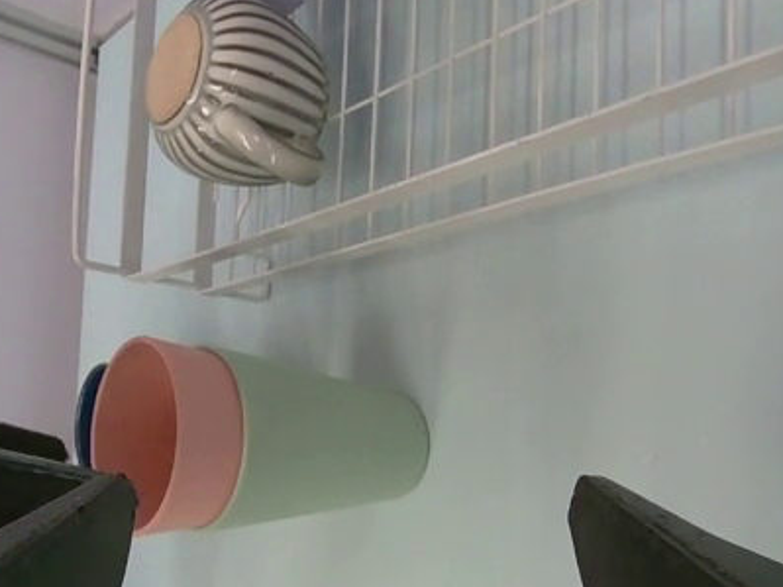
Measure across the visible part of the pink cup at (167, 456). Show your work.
Actual size ≈ 7.9 cm
Edges: (167, 342), (167, 531)
Apparent size = 531 - 342 = 189 px
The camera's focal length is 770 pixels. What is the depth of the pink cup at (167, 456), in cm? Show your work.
Distance from the camera = focal length · actual size / apparent size = 770 · 7.9 / 189 = 32.2 cm
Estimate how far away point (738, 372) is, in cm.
29.4
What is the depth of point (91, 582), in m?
0.128
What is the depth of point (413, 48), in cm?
43.7
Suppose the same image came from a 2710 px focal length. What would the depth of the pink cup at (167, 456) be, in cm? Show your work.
Distance from the camera = focal length · actual size / apparent size = 2710 · 7.9 / 189 = 113.3 cm
